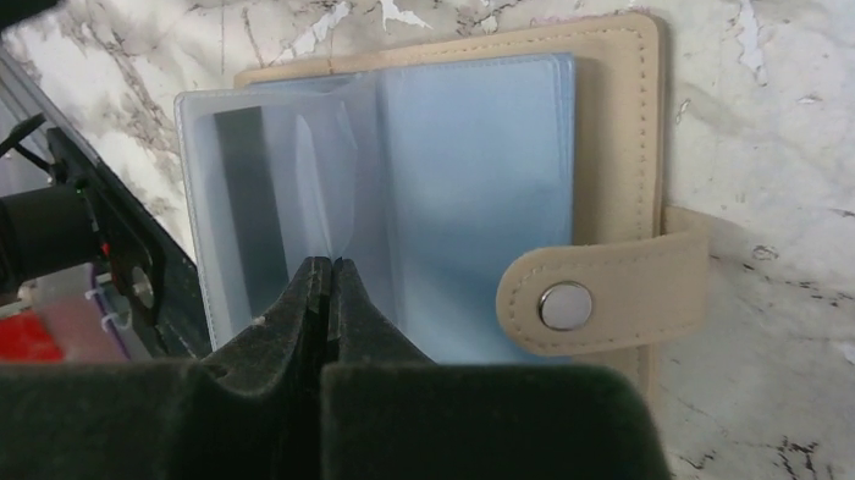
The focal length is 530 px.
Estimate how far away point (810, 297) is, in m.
0.10
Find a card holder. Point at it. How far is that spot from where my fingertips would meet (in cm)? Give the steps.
Where the fingertips would meet: pixel (333, 267), depth ≈ 14.9 cm
Card holder: pixel (393, 167), depth ≈ 15.5 cm
Ahead = object depth - fingertip depth = 15.5 - 14.9 = 0.6 cm
Right of the fingertips ≈ 1.7 cm
Down from the fingertips ≈ -2.8 cm
Total distance = √(ahead² + right² + down²) = √(0.6² + 1.7² + (-2.8)²) = 3.3 cm
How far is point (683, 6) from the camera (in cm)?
10.4
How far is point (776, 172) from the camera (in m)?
0.10
